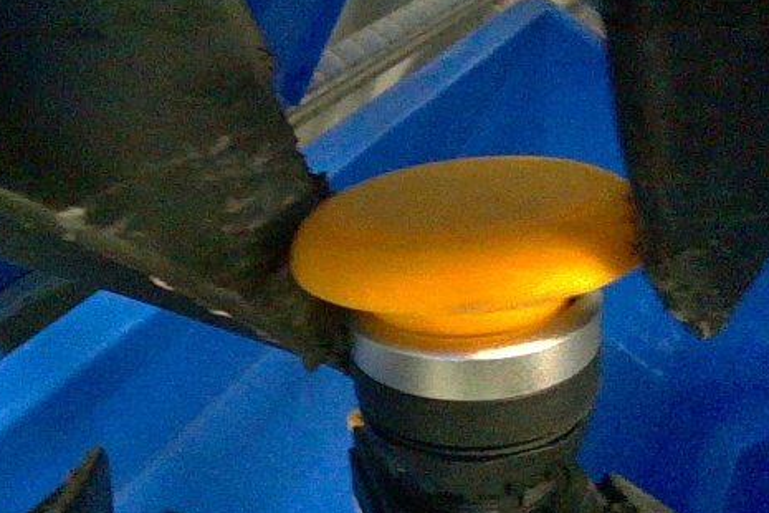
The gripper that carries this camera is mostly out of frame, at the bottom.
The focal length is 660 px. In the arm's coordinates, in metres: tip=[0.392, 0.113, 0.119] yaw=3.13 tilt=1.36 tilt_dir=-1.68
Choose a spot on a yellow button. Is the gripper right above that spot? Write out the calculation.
Yellow button: pixel (467, 244)
Where the gripper would land: (344, 491)
Gap right in the picture: about -0.013 m, ignoring height (the point only appears right of the landing spot because of the viewpoint)
Gap up in the picture: about -0.007 m, ignoring height (the point only appears above the landing spot because of the viewpoint)
Picture right, in the arm's axes = (cos(yaw), sin(yaw)) = (cos(3.13), sin(3.13)) = (-1.000, 0.012)
Picture up, in the arm's axes = (-sin(yaw), cos(yaw)) = (-0.012, -1.000)
Move = gap right * picture right + gap up * picture up = -0.013 * (-1.000, 0.012) + (-0.007) * (-0.012, -1.000) = (0.013, 0.007) m
New position = tip + move = (0.392, 0.113) + (0.013, 0.007) = (0.405, 0.120) m
Length of the move = sqrt(0.013^2 + 0.007^2) = 0.015 m
Lined up (within 0.02 m)? 0.015 < 0.02, so yes
